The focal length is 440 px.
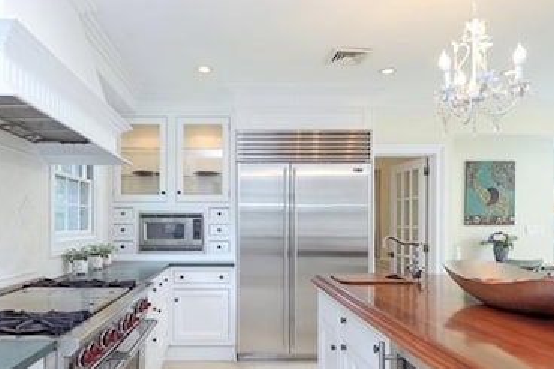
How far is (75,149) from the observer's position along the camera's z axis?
102 inches

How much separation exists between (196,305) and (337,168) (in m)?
1.86

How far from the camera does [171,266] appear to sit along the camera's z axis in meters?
3.94

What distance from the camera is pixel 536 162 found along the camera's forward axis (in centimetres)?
591

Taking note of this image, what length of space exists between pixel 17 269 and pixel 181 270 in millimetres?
1811

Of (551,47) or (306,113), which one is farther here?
(306,113)

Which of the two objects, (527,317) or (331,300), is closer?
(527,317)

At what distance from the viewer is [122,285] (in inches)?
95.8

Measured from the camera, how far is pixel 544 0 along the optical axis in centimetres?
266

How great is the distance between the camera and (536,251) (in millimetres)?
5822

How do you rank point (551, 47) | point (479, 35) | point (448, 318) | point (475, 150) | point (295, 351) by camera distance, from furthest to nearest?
point (475, 150) → point (295, 351) → point (551, 47) → point (479, 35) → point (448, 318)

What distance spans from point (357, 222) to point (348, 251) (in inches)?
11.2

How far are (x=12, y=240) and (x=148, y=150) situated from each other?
2153 millimetres

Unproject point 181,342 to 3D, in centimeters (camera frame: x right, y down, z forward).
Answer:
(-91, 150, 395)

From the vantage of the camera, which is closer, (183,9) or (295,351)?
(183,9)

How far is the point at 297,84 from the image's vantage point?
3998 mm

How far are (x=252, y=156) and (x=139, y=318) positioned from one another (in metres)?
2.21

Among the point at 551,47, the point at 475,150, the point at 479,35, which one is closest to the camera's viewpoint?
the point at 479,35

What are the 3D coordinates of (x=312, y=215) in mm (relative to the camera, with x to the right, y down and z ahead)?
(314, 302, 4177)

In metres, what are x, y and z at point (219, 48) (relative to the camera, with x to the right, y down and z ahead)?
(-0.42, -0.94, 3.12)

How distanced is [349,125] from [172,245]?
2.08 meters

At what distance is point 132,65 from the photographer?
3.36 metres

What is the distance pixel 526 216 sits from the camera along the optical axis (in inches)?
229
